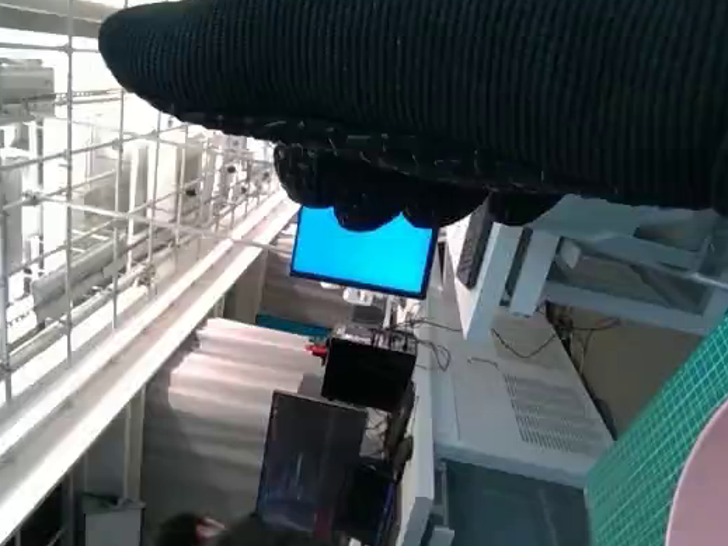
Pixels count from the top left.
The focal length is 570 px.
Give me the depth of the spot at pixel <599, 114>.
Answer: 6.1 cm.
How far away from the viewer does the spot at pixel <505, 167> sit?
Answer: 6.8 cm.
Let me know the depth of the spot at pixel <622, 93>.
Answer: 6.0 cm.
